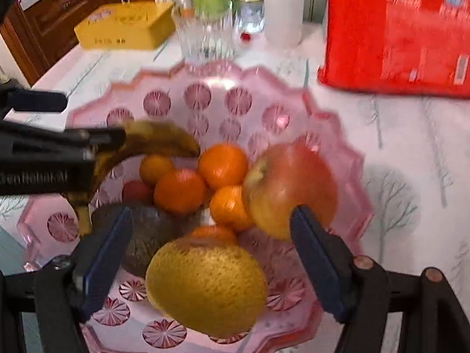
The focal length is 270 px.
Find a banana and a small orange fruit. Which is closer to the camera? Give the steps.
Banana: pixel (145, 138), depth ~ 24.2 cm
Small orange fruit: pixel (228, 211), depth ~ 20.2 cm
Depths: 20.2 < 24.2
Closer: small orange fruit
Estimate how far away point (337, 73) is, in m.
0.301
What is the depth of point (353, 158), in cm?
18.1
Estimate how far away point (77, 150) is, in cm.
12.1
